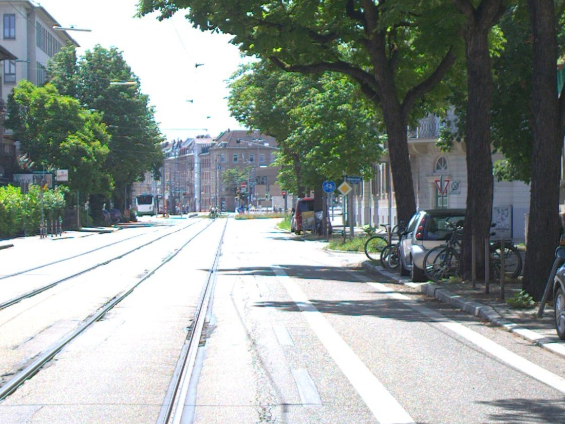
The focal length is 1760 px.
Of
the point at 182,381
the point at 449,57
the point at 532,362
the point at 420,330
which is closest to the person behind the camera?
the point at 182,381

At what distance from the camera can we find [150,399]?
13467mm

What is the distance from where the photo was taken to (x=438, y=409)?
1311cm

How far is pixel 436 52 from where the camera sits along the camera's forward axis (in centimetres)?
4842

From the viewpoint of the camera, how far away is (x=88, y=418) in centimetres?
1232

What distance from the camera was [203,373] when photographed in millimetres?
15710

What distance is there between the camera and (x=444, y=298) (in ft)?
90.3

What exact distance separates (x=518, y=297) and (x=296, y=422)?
13488 mm

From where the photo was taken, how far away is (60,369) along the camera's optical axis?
16.0 meters

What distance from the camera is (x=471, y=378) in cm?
1527

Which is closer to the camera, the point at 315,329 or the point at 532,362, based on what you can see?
the point at 532,362

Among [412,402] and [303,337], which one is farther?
[303,337]

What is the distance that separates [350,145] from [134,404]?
54.6 meters

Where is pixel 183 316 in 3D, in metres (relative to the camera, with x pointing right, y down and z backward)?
(-1.28, 1.35, -22.87)

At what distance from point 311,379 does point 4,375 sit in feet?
8.96

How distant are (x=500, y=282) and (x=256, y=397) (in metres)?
16.2

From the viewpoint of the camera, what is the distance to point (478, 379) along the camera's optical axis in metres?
15.3

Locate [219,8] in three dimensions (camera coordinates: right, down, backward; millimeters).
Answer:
(-1638, -5208, -45560)

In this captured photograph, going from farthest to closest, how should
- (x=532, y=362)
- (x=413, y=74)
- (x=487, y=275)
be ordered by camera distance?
1. (x=413, y=74)
2. (x=487, y=275)
3. (x=532, y=362)

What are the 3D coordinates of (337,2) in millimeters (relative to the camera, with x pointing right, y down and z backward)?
(1494, -5630, -47749)

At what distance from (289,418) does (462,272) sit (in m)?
21.0

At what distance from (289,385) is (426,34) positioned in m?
33.2

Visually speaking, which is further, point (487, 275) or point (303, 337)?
point (487, 275)
